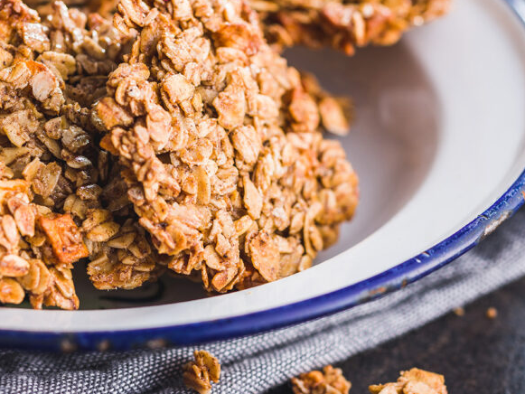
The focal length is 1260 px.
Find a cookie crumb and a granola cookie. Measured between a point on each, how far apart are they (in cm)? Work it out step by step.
Cookie crumb: pixel (413, 383), depth ≈ 29.3 cm
Granola cookie: pixel (10, 149), depth ≈ 27.4 cm
Offset in the image plane ≈ 10.6 cm
Depth offset = 29.3 - 27.4 = 1.9 cm
Distance = √(offset in the image plane² + depth offset²) = √(10.6² + 1.9²) = 10.8 cm
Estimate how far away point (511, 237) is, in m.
0.344
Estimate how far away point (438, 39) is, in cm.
36.0
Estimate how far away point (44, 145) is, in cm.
27.6
